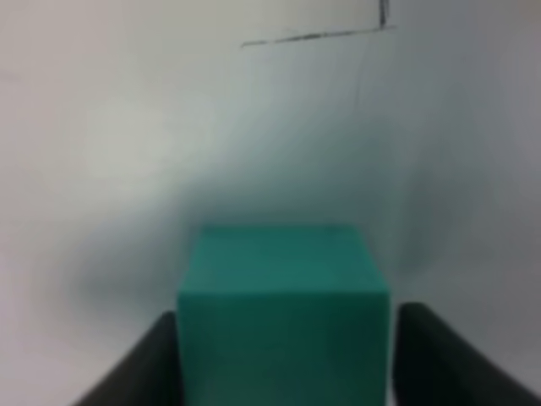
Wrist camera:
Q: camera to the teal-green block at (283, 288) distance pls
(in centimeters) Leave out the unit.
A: 9.8
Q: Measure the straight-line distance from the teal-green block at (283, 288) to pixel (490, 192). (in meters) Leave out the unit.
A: 0.058
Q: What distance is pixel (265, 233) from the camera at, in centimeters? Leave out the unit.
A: 12.3
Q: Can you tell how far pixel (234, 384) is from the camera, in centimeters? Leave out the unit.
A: 10.1
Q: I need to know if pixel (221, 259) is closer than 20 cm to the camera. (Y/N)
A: Y
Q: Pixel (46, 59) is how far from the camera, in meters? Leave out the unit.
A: 0.113
